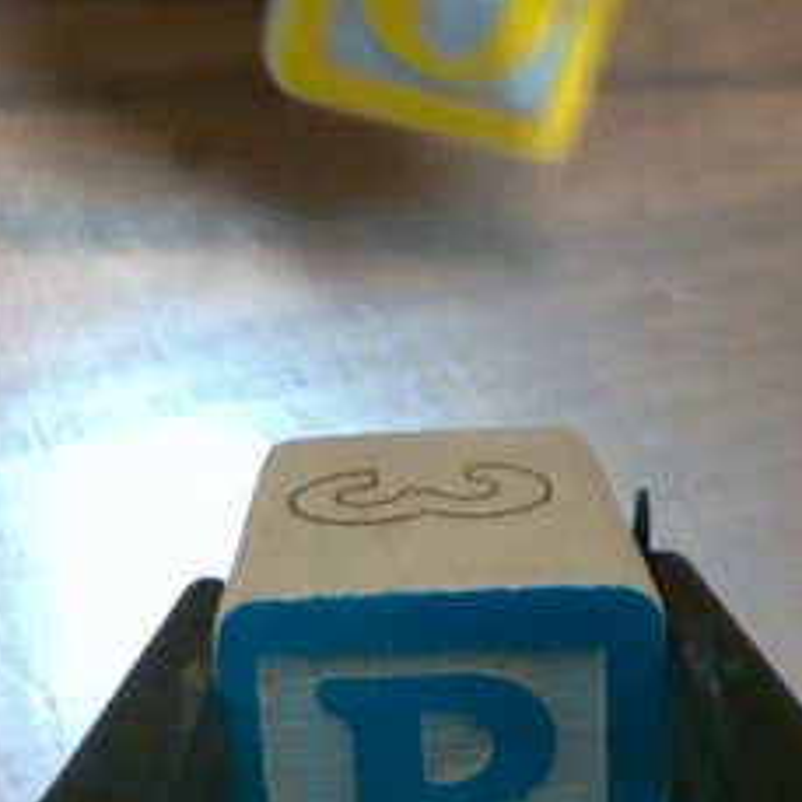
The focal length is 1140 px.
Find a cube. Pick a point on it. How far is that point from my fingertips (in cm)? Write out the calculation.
Where the fingertips would meet: at (406, 676), depth ≈ 9.5 cm
Cube: at (439, 611), depth ≈ 7.4 cm
Ahead = object depth − fingertip depth = 7.4 − 9.5 = -2.1 cm
Right of the fingertips ≈ 0.2 cm
Down from the fingertips ≈ -1.2 cm
Total distance = √(ahead² + right² + down²) = √((-2.1)² + 0.2² + (-1.2)²) = 2.4 cm
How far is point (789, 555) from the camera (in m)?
0.17
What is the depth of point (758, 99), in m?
0.14
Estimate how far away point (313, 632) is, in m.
0.07
